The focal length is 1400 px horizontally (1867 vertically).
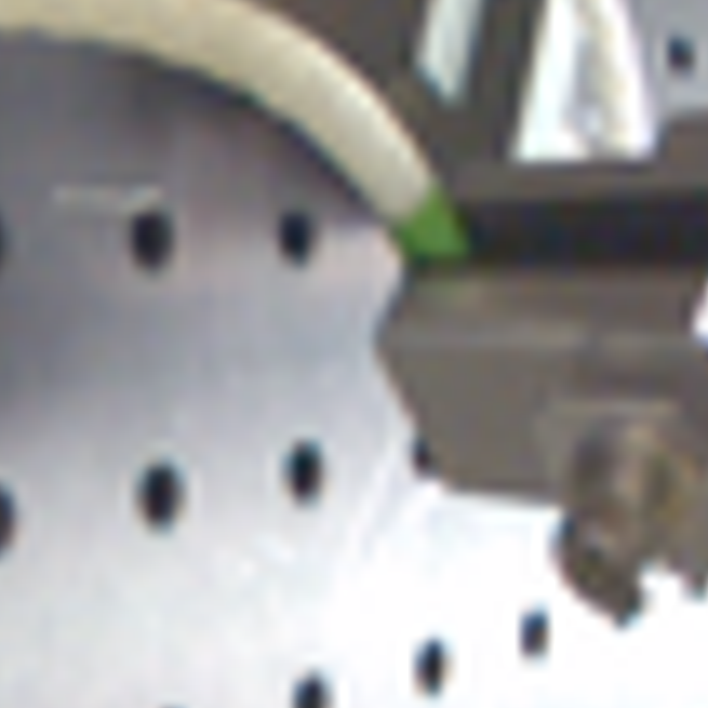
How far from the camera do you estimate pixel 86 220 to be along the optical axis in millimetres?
168

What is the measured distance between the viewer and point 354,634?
0.20m

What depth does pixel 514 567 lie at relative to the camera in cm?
22.1

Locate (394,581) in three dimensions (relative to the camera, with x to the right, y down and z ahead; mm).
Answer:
(6, 25, 203)

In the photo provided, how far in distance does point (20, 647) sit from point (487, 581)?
3.22 inches

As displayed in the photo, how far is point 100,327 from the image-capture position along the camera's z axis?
17.0 cm

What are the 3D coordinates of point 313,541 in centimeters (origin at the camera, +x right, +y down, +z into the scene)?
(-0.5, 1.9, 19.3)

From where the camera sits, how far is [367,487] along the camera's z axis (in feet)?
0.66

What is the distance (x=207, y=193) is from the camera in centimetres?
18.1

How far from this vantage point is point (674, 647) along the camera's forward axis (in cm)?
25.2

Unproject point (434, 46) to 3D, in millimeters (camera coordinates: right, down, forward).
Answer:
(10, -28, 170)

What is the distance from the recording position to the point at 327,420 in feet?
0.64

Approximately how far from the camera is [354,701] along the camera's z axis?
0.650 ft
